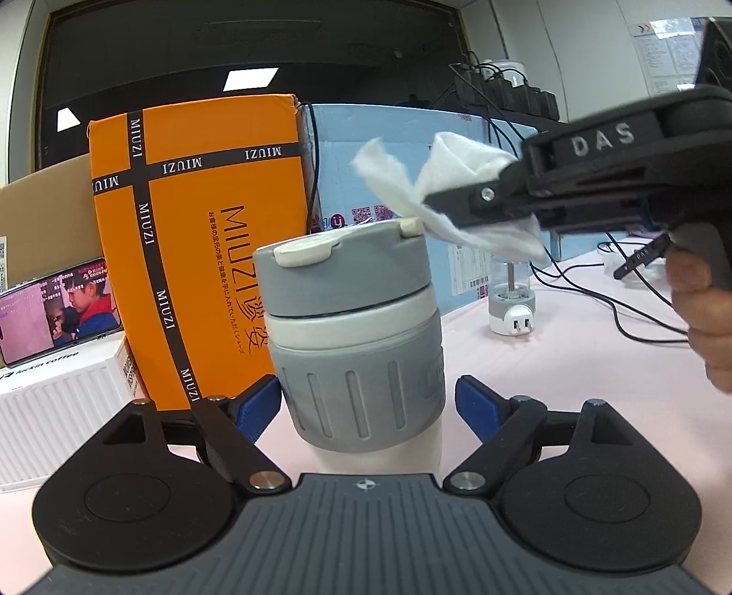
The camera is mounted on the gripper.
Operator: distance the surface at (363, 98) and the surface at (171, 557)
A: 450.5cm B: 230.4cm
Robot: A
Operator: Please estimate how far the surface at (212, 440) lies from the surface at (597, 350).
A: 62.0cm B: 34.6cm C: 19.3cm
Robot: B
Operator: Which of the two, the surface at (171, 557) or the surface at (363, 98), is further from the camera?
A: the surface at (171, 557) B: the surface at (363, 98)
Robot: B
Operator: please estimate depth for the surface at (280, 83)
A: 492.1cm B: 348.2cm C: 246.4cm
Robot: B
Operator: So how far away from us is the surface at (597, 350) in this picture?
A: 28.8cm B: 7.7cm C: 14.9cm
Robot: A
